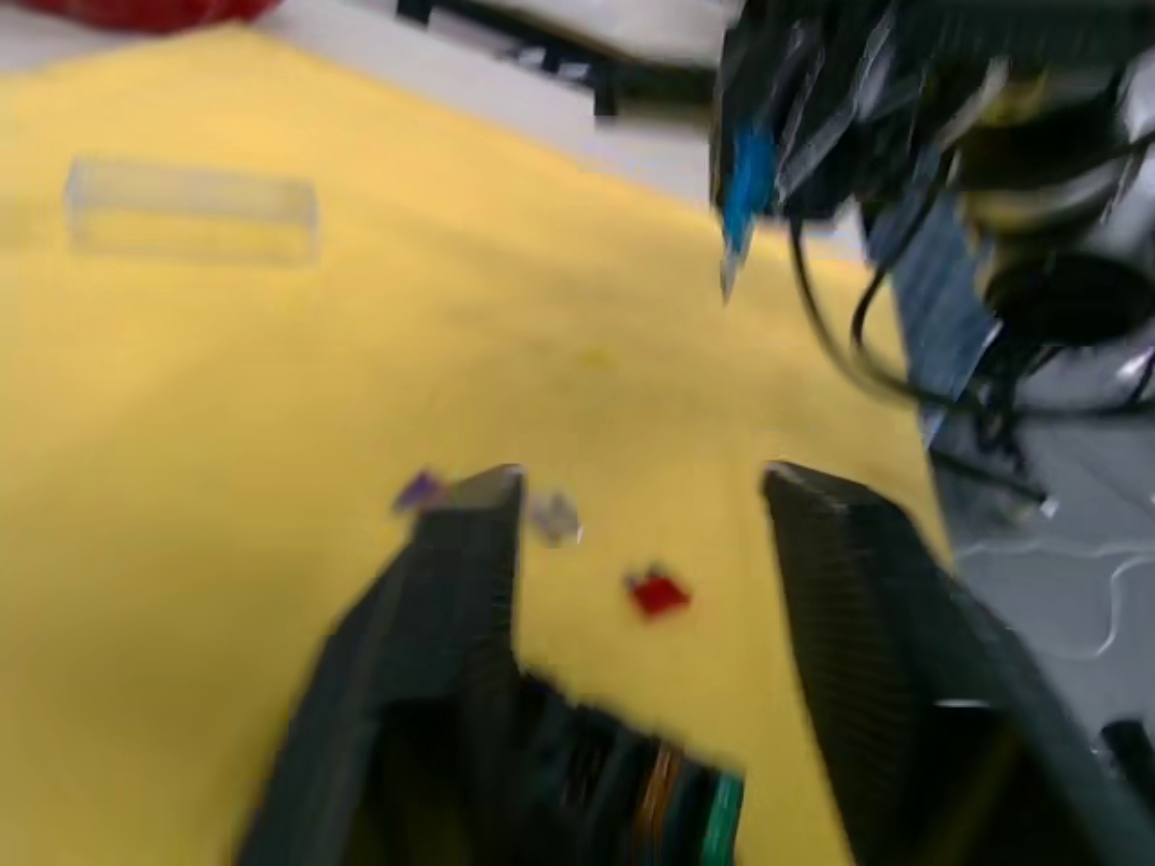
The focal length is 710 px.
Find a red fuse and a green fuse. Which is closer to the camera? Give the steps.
Red fuse: pixel (656, 594), depth ≈ 23.8 cm
Green fuse: pixel (728, 798), depth ≈ 17.0 cm
Compare the depths: 17.0 < 23.8
Closer: green fuse
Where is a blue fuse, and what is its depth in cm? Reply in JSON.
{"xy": [755, 154], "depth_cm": 9.9}
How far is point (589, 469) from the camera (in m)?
0.278
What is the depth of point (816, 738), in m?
0.079
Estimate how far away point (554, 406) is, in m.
0.302
